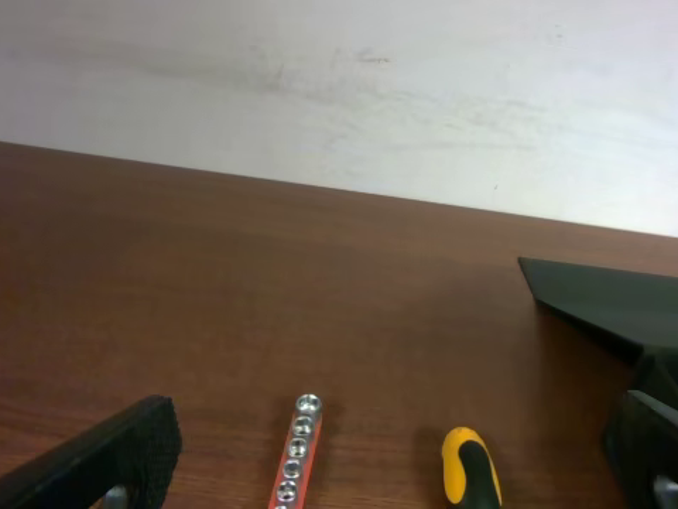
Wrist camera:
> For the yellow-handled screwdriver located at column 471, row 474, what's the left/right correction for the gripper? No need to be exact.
0.04 meters right.
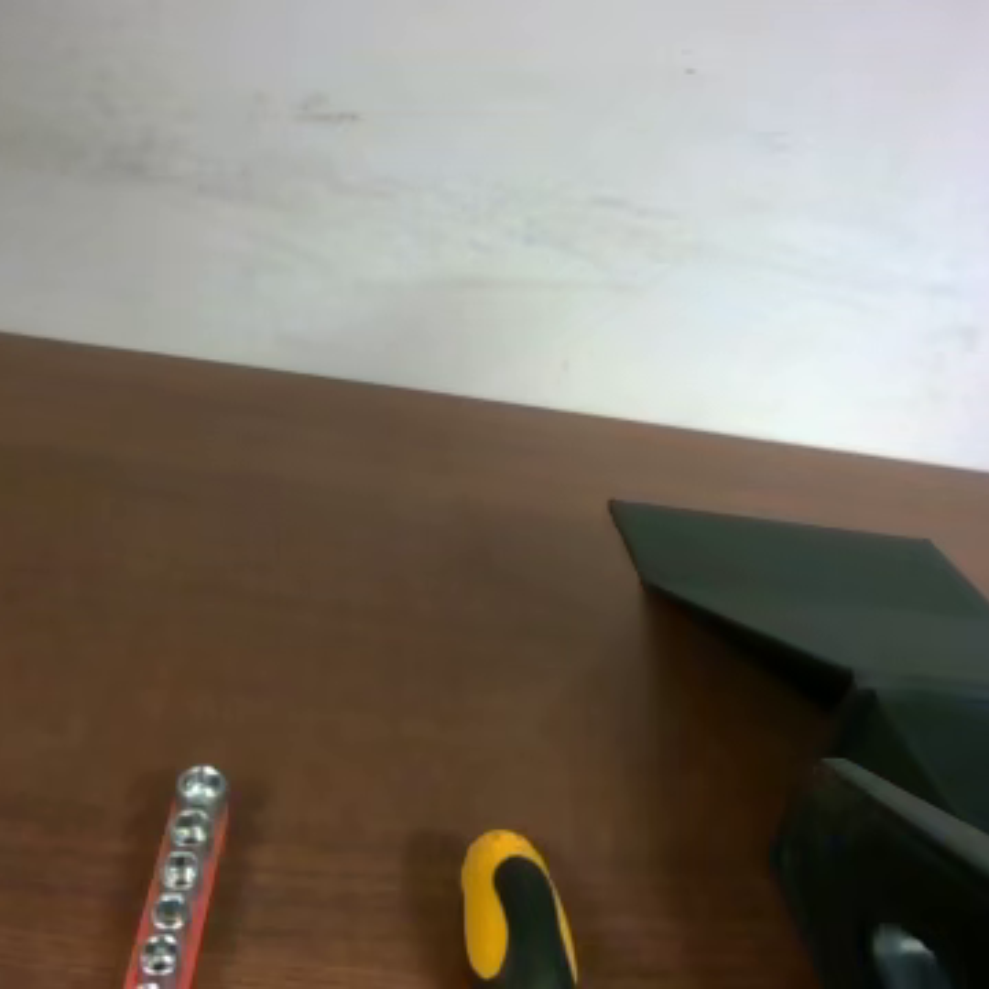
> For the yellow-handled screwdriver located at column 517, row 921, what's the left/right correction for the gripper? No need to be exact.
0.04 meters right.
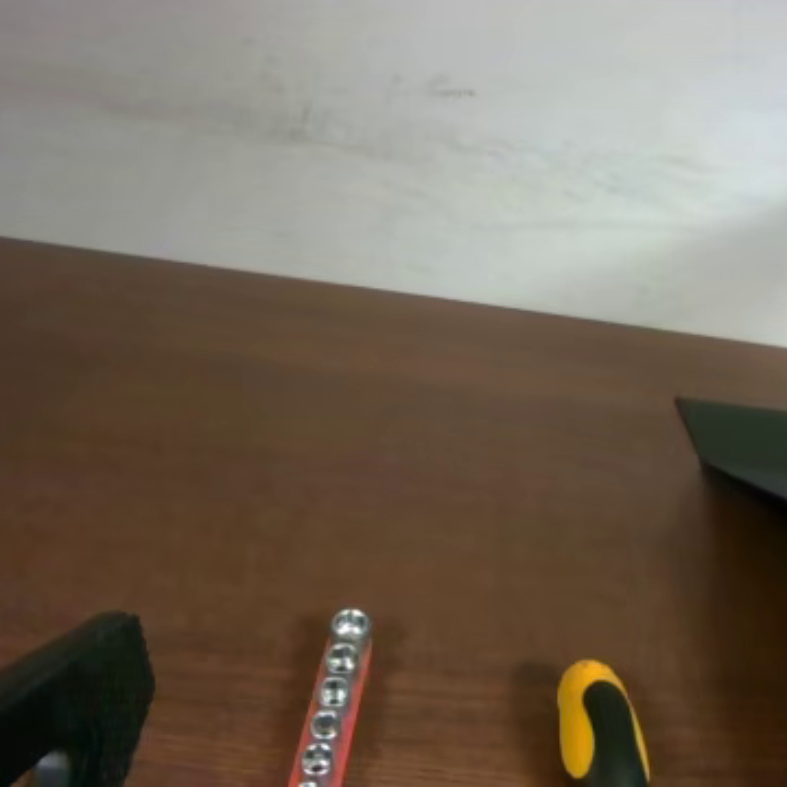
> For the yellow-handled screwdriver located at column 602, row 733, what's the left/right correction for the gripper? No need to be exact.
0.04 meters right.
